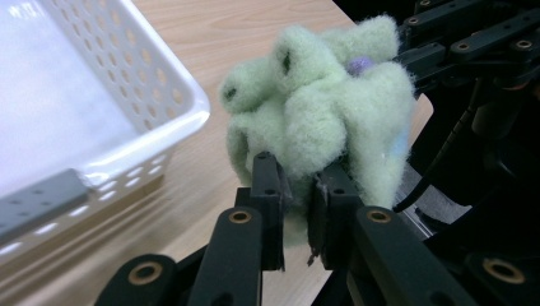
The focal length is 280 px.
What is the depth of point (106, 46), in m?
0.18
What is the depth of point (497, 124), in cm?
20.2
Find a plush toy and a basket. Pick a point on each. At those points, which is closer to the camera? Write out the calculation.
Plush toy: pixel (317, 98), depth: about 9.0 cm
Basket: pixel (103, 98), depth: about 20.2 cm
Comparison: 9.0 < 20.2
Closer to the camera: plush toy
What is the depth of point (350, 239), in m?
0.08
